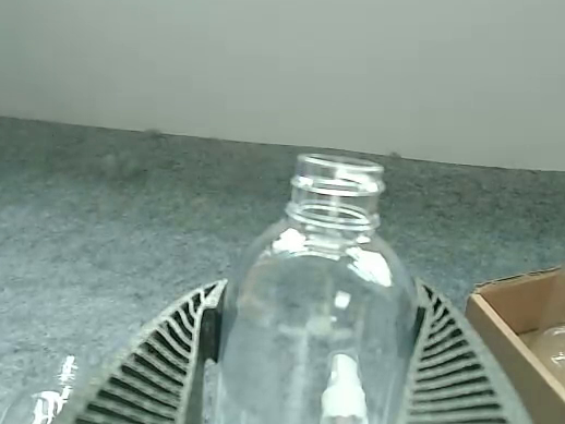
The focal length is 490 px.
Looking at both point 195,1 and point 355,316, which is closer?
point 355,316

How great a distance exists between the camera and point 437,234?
36.3cm

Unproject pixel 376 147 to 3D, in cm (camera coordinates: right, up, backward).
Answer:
(9.1, 6.2, -47.0)

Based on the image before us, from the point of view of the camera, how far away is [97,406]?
8.8 cm

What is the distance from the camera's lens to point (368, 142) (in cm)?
46.9

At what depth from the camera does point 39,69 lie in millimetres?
519

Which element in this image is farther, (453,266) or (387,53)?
(387,53)

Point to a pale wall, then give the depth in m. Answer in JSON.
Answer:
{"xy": [280, 34], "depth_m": 0.435}

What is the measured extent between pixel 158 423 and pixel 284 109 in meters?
0.409

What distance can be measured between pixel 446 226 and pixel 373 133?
0.427ft

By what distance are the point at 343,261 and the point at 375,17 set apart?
13.77 inches

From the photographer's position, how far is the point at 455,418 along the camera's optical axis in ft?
0.284

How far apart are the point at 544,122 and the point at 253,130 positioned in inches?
10.45

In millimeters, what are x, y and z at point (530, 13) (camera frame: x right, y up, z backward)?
(194, 155, -378)

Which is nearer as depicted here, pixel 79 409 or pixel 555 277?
pixel 79 409

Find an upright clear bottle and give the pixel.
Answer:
[314,318]

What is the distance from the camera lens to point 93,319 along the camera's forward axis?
0.969 ft

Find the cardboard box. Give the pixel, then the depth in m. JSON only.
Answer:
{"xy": [542, 367], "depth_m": 0.212}

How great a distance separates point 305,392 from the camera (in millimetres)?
111

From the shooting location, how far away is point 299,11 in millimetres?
421
